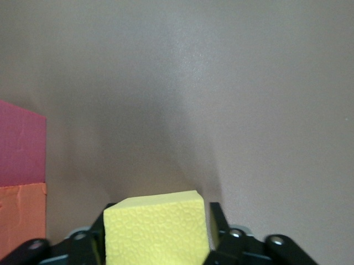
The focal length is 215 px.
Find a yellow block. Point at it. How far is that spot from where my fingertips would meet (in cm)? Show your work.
Where the fingertips would meet: at (164, 211), depth ~ 16.4 cm
Yellow block: at (156, 230), depth ~ 11.9 cm
Forward = object depth - fingertip depth = 11.9 - 16.4 = -4.5 cm
Right of the fingertips ~ -0.1 cm
Down from the fingertips ~ -0.5 cm
Distance = sqrt(forward**2 + right**2 + down**2) = sqrt((-4.5)**2 + (-0.1)**2 + (-0.5)**2) = 4.5 cm
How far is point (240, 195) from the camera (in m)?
0.182
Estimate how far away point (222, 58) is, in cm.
20.4
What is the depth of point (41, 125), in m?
0.188
